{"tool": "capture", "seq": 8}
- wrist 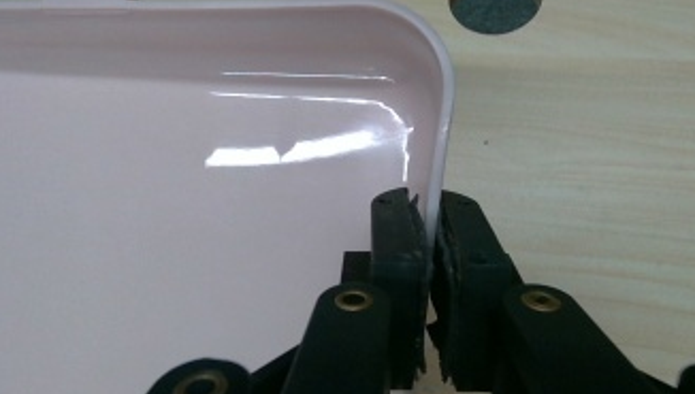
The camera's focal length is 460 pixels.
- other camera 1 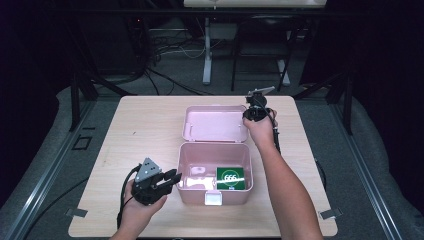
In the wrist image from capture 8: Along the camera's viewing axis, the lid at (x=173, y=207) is 7.6 inches out.
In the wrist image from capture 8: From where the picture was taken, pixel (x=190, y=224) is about 7.5 inches away.
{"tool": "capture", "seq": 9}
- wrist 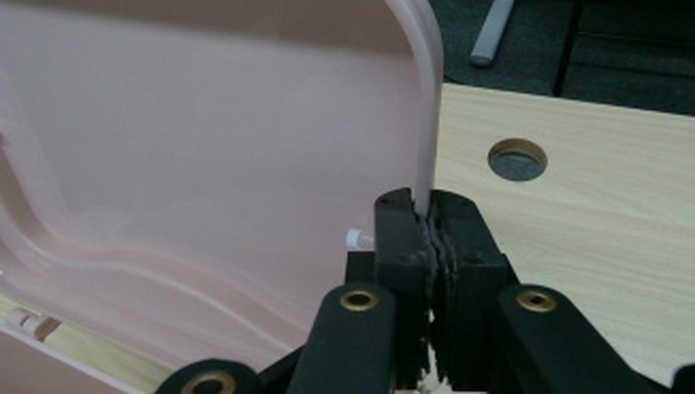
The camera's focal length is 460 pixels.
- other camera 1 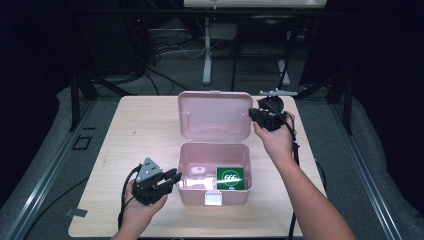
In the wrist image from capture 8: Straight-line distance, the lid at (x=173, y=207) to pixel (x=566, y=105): 7.2 inches.
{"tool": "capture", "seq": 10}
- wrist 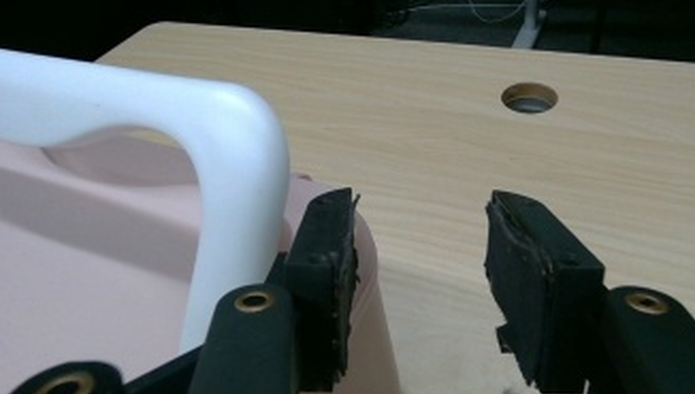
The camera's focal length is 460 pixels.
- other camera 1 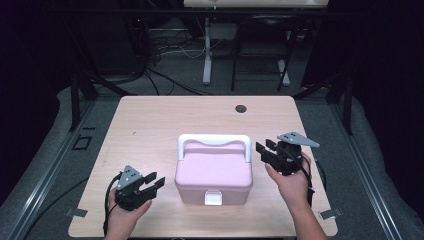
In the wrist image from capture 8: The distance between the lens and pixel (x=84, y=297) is 7.7 inches.
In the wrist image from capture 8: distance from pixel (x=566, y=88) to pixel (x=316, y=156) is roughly 5.1 inches
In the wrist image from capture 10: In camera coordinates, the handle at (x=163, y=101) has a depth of 4.5 inches.
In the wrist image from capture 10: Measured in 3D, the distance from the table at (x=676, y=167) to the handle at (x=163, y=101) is 13.8 inches.
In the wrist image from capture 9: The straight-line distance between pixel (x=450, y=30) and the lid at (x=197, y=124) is 57.9 inches.
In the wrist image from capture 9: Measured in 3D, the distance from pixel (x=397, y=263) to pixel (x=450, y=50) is 58.1 inches.
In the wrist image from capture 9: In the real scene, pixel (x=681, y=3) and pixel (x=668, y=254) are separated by 59.5 inches, point to point.
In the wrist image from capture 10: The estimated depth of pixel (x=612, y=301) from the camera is 2.6 inches.
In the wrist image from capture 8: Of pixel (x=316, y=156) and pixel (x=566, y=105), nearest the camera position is pixel (x=316, y=156).
